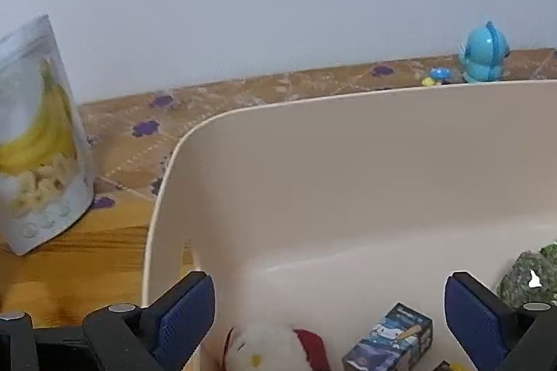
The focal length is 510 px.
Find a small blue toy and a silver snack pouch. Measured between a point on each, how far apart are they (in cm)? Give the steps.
Small blue toy: at (482, 56), depth ≈ 51.7 cm
Silver snack pouch: at (12, 123), depth ≈ 32.0 cm
Difference across the image ≈ 40.3 cm
Depth difference = 51.7 - 32.0 = 19.7 cm
Straight-line distance = √(difference across the image² + depth difference²) = √(40.3² + 19.7²) = 44.9 cm
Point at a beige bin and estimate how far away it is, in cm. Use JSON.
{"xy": [323, 213], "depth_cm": 32.5}
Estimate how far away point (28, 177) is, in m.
0.337
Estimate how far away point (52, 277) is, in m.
0.330
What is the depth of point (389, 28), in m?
0.585
